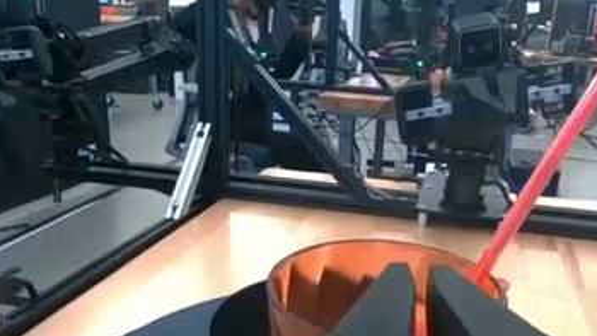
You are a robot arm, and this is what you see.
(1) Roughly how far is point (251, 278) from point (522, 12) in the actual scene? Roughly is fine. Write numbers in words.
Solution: thirty-nine centimetres
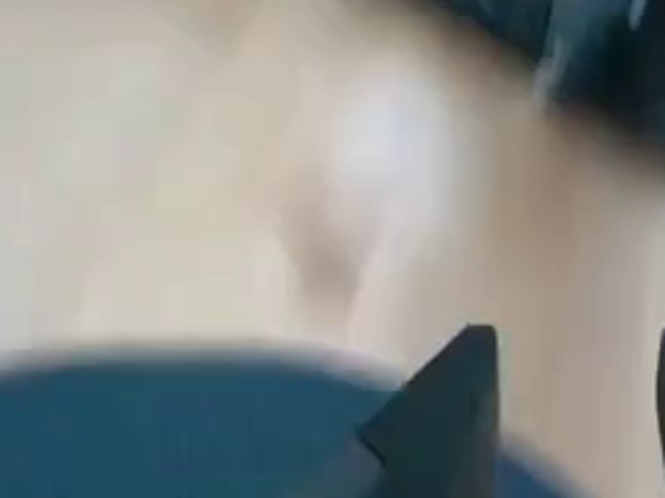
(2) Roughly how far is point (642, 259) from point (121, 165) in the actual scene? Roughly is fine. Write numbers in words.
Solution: twenty centimetres
